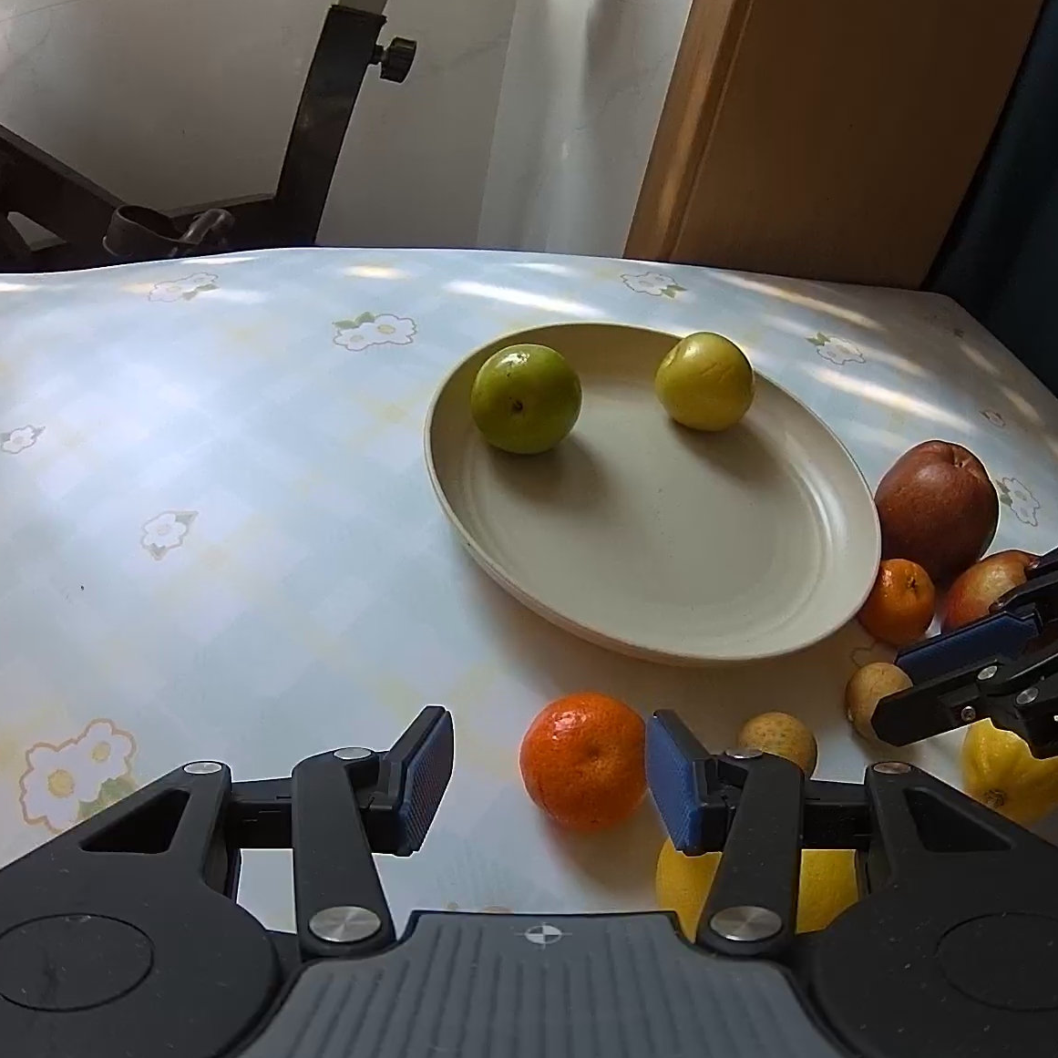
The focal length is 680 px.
What does the green apple @ (524, 391) measure across in mm? approximately 46mm
How far would I have to move to get from the plate @ (656, 539) to the green apple @ (524, 391) in a straight line in mm? approximately 80mm
